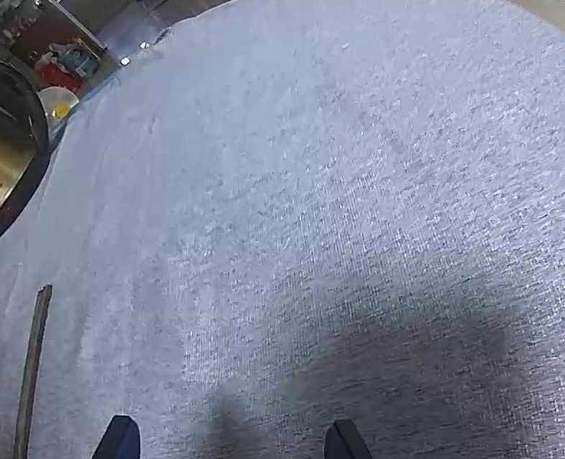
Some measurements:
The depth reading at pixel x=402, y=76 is 24.7 centimeters.
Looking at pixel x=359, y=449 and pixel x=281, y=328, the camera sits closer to pixel x=359, y=449.
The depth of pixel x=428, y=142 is 20.6 centimeters.
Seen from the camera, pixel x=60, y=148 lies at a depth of 53.2 centimeters.
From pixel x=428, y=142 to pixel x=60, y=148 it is 49.2 centimeters.
